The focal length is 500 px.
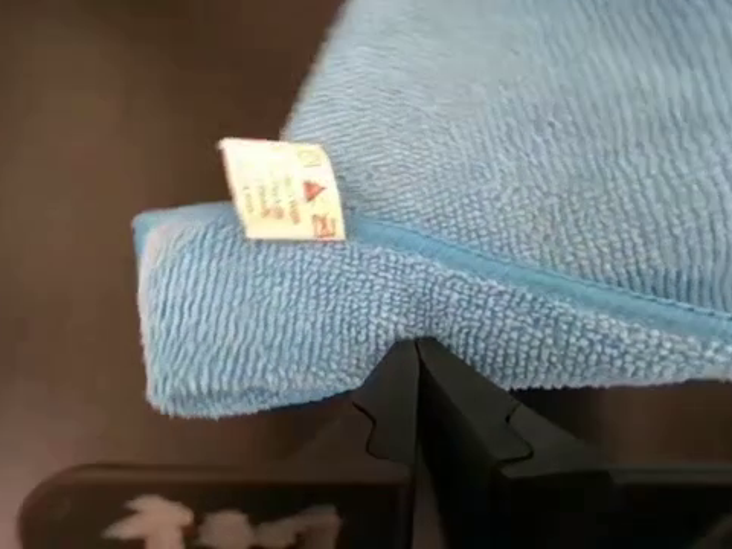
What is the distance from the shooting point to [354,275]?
102 mm

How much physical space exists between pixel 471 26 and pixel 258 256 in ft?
0.21

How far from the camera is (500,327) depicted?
0.318ft

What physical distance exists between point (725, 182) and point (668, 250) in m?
0.01

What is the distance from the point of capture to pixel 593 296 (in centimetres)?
9.4

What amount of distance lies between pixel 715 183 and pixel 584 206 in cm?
2.2

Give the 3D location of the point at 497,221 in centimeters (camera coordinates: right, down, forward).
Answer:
(2.7, -1.1, 10.0)

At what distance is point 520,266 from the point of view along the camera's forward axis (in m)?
0.10

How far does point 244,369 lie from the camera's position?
10.3 centimetres

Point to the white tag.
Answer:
(282, 192)

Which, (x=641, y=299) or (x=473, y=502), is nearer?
(x=473, y=502)

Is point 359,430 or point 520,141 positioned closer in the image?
point 359,430

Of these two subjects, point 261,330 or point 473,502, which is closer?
point 473,502

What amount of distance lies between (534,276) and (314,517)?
2.90 inches

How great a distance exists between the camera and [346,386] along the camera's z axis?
0.10 meters

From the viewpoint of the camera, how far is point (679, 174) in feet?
0.30

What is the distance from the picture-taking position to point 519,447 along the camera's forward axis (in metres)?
0.06

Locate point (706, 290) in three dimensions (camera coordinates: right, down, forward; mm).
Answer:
(64, 3, 92)
